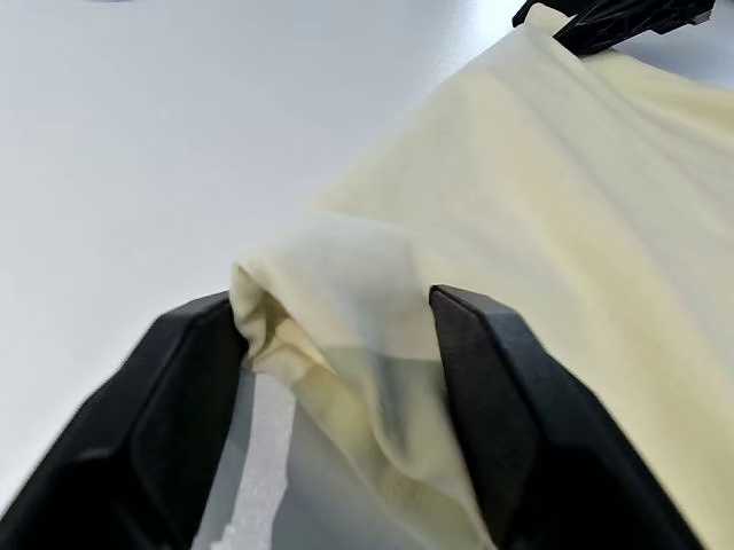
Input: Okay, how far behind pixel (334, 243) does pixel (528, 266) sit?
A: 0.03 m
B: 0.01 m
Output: A
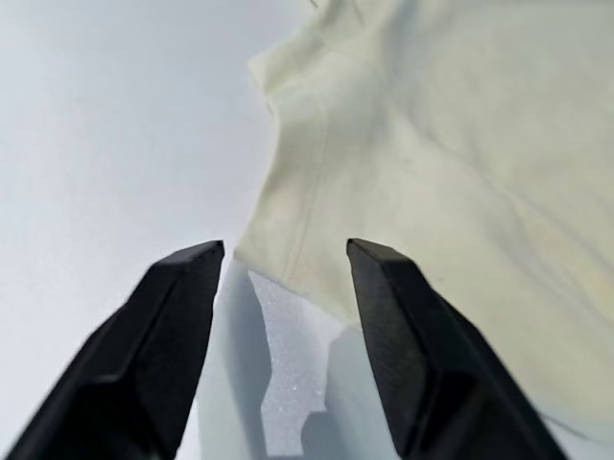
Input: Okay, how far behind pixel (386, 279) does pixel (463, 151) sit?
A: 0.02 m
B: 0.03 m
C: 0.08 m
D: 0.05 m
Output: C
